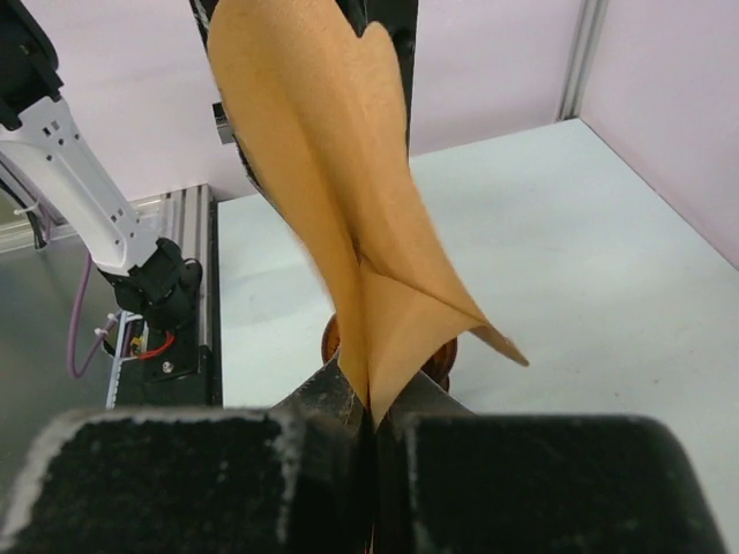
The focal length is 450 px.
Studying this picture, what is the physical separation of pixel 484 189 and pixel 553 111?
0.286 m

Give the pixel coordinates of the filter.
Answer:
(336, 173)

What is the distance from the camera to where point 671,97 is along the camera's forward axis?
64.1 cm

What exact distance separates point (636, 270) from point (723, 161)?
176 mm

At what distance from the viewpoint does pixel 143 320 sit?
0.654 m

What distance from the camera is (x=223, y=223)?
0.777 meters

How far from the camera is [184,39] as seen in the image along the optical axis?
0.653 meters

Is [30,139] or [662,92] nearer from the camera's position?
[30,139]

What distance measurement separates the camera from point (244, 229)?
76.2cm

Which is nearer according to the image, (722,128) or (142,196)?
(722,128)

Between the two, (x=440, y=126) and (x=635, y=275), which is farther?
(x=440, y=126)

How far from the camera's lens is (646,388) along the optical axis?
51.1 cm

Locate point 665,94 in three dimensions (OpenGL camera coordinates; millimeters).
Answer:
(423, 270, -649)

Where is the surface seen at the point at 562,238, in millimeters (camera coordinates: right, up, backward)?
(279, 61, -667)

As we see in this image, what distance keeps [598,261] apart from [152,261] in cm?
58.9

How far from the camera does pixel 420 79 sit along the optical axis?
30.76 inches

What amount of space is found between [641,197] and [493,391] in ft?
1.371

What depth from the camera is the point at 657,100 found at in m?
0.666
